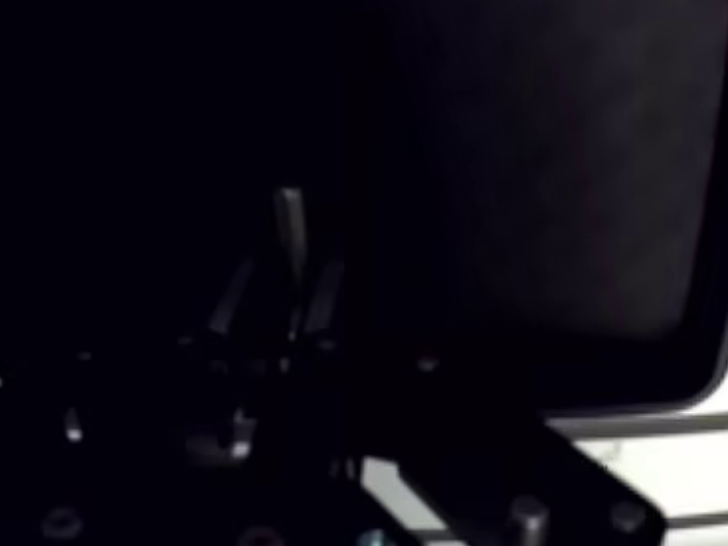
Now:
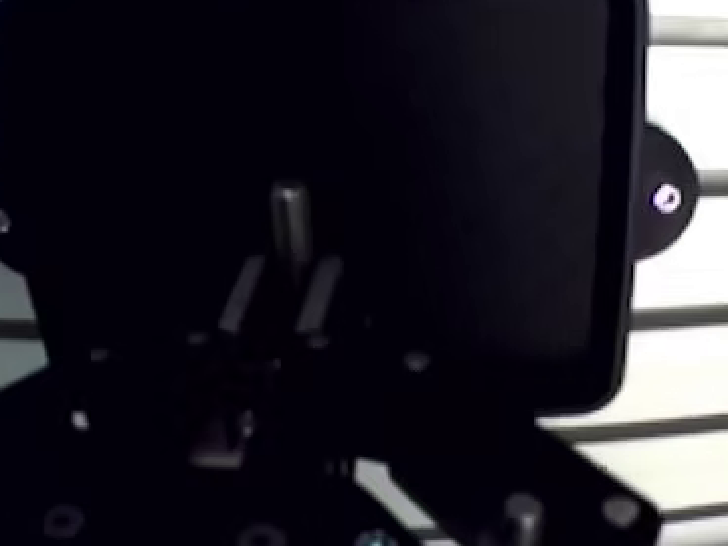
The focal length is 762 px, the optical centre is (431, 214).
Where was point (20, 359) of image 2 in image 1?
out of view
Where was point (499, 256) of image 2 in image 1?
[577, 206]
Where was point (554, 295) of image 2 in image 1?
[646, 260]
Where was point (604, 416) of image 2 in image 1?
[688, 405]
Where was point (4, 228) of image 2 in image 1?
out of view
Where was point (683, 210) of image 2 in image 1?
out of view
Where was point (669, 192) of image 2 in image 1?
out of view
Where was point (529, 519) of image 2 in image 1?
on the gripper
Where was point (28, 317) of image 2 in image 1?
out of view
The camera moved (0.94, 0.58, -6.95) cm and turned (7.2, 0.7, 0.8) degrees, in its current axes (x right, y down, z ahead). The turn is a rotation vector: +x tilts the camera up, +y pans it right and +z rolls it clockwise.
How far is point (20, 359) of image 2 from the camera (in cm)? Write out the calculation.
In image 1: out of view, so can't triangulate
Estimated depth ~ 26.2 cm
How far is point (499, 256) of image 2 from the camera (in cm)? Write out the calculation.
In image 1: (577, 206)
Lens distortion: small
Without the rotation = (577, 206) rotated by (-7.2, -0.7, -0.8) degrees = (569, 300)
Disparity in x = 569 - 499 = 70 px
Pixels from centre = 569 - 431 = 138 px
Depth = (focal length * move right - pixels from centre * move ahead) / disparity = (762 * 0.94 - 138 * (-6.95)) / 70 = (716.28 - (-959.1)) / 70 = 1675.38 / 70 = 23.9 cm
